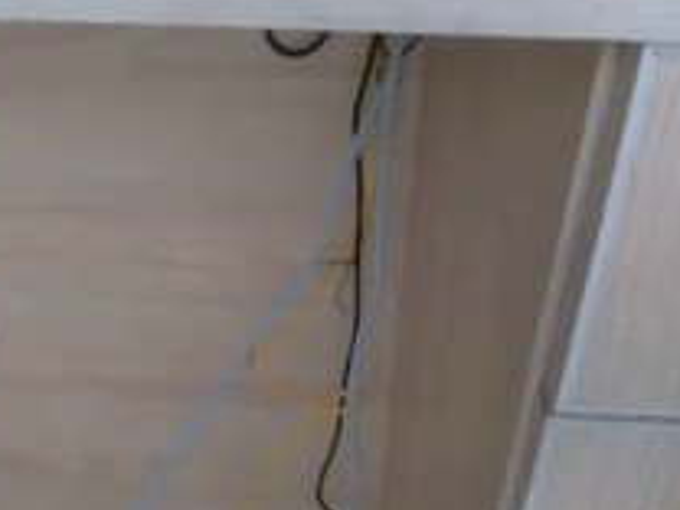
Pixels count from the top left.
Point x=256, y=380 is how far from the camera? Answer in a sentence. Point x=256, y=380 lies at roughly 0.935 metres from the camera.
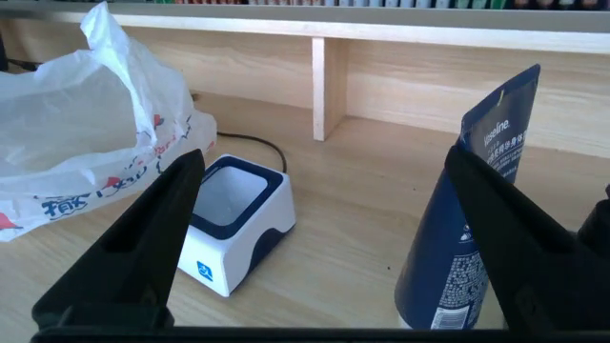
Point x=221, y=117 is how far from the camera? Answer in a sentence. Point x=221, y=117 lies at roughly 0.571 metres from the camera.
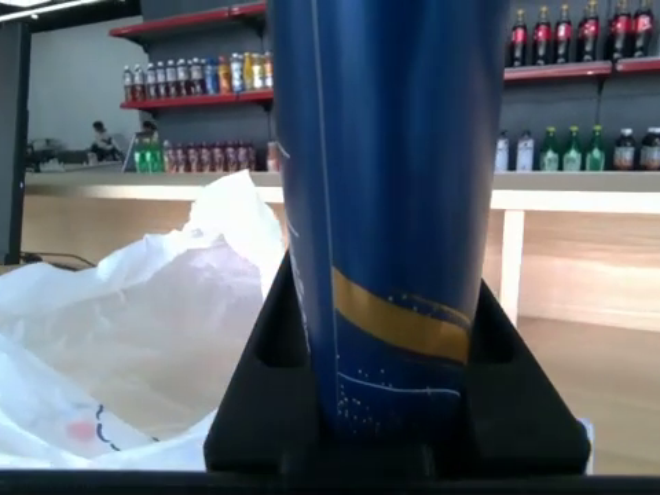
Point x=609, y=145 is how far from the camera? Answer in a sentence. Point x=609, y=145 lies at roughly 1.615 metres from the camera.
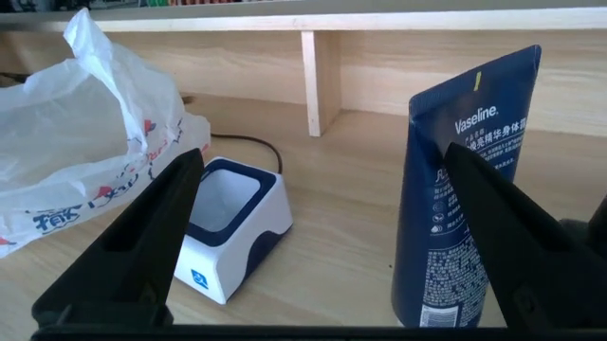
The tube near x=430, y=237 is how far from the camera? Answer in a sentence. The tube near x=430, y=237 lies at roughly 0.132 metres from the camera.
